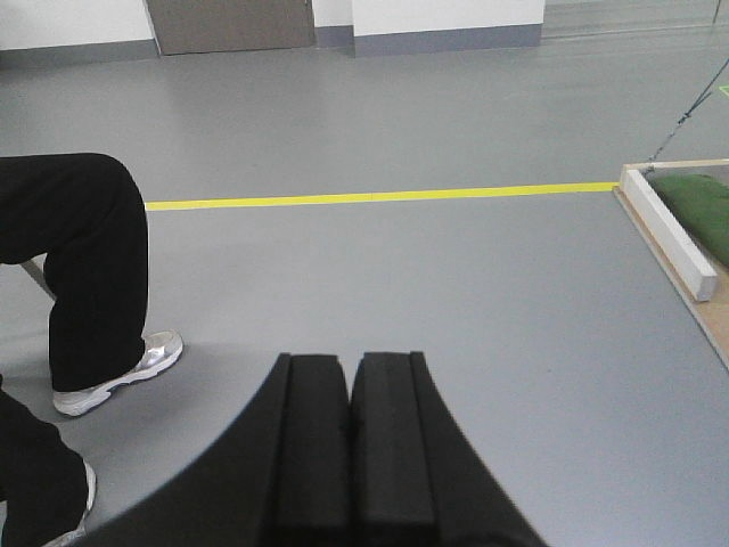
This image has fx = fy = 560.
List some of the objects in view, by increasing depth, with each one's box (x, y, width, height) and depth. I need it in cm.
1. white and gray sneaker: [52, 330, 131, 86]; 131.0 cm
2. green cloth: [650, 174, 79, 93]; 149.6 cm

